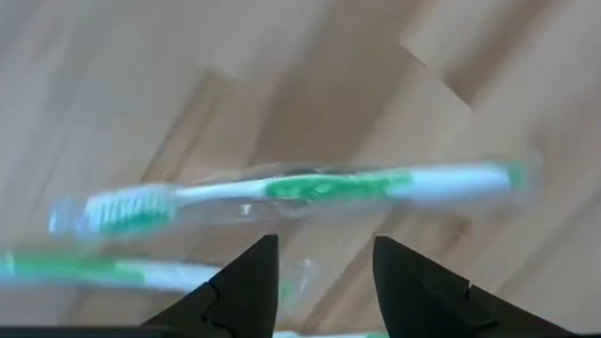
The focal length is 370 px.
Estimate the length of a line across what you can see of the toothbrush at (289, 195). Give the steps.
Real size: about 21.4 cm
Edges: (51, 217), (528, 173)
Size in pixels = sqrt((528 - 51)^2 + (217 - 173)^2) = 479 px
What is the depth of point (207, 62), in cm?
13.2
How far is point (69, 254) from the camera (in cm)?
14.9
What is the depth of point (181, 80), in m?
0.132
